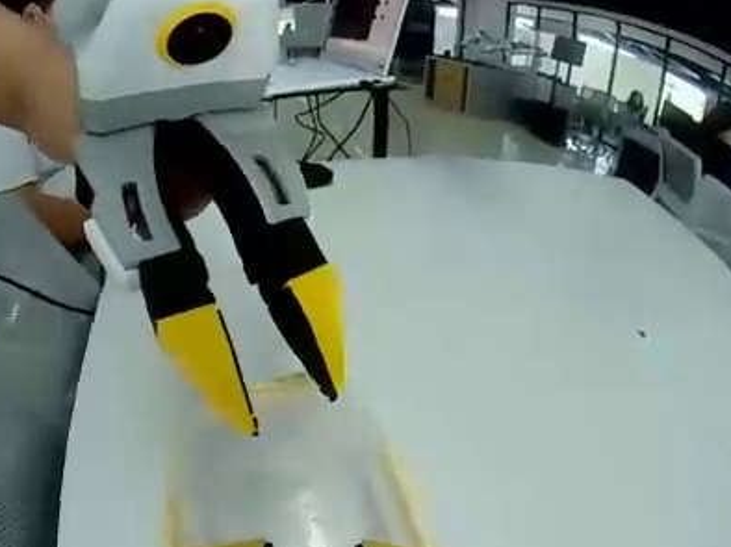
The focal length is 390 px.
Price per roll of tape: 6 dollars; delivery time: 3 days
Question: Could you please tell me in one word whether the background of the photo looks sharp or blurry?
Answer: Blurry

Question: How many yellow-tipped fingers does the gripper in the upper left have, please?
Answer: Two fingers

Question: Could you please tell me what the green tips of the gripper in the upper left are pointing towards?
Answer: The tips of that gripper are yellow rather than green, and they point down towards a clear item with yellowish edges.

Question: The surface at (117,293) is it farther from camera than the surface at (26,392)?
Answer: yes

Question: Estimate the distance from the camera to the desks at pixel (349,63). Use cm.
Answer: approximately 74.8 centimetres

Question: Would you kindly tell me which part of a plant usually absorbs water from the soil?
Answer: The roots usually absorb water from the soil.

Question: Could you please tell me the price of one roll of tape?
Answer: 6 dollars

